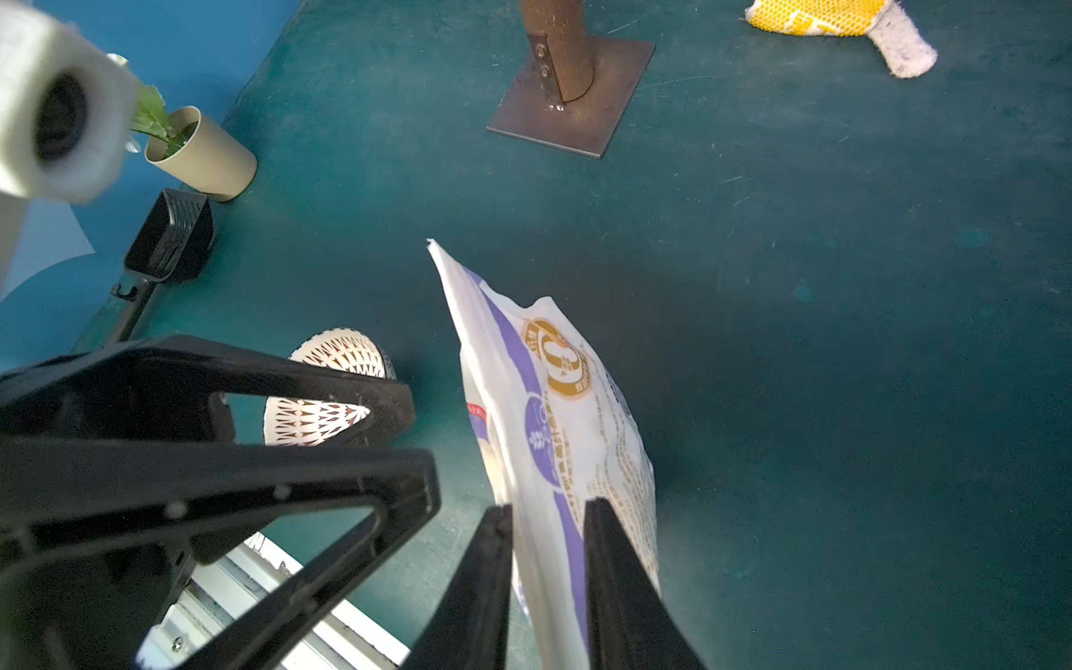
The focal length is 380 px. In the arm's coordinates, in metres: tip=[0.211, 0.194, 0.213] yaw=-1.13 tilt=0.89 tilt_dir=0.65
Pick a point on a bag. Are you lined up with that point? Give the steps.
Bag: at (556, 431)
Where the gripper would land if lowered straight down: (537, 535)
Gap right in the image ≈ 0.002 m
Gap up in the image ≈ 0.027 m
Image right, in the arm's axes = (cos(yaw), sin(yaw)) = (cos(-1.13), sin(-1.13)) = (0.427, -0.904)
Image up, in the arm's axes = (-sin(yaw), cos(yaw)) = (0.904, 0.427)
Move = gap right × image right + gap up × image up = 0.002 × (0.427, -0.904) + 0.027 × (0.904, 0.427) = (0.025, 0.010) m
Target = tip + move = (0.211, 0.194) + (0.025, 0.010) = (0.236, 0.204) m
Length of the move = √(0.025² + 0.010²) = 0.027 m
Lined up (within 0.02 m)? 0.027 ≥ 0.02, so no
